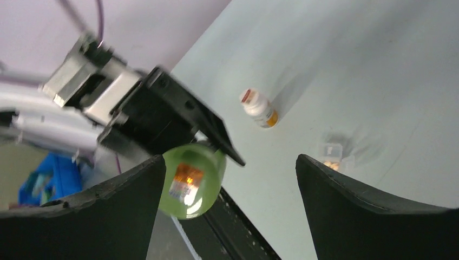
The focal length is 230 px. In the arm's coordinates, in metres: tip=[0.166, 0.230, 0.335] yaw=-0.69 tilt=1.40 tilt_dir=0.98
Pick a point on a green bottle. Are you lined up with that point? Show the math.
Green bottle: pixel (195, 161)
Where the gripper would land if it went straight down: (322, 217)
Error right in the image ≈ -0.028 m
Error up in the image ≈ 0.002 m
Image right, in the arm's axes = (cos(yaw), sin(yaw)) = (cos(-0.69), sin(-0.69)) = (0.771, -0.637)
Image up, in the arm's axes = (-sin(yaw), cos(yaw)) = (0.637, 0.771)
Move = error right * image right + error up * image up = -0.028 * (0.771, -0.637) + 0.002 * (0.637, 0.771) = (-0.020, 0.019) m
Target = tip + move = (0.166, 0.230) + (-0.020, 0.019) = (0.146, 0.249) m
Length of the move = sqrt((-0.020)^2 + 0.019^2) = 0.028 m
Lined up (within 0.02 m)? 0.028 >= 0.02, so no
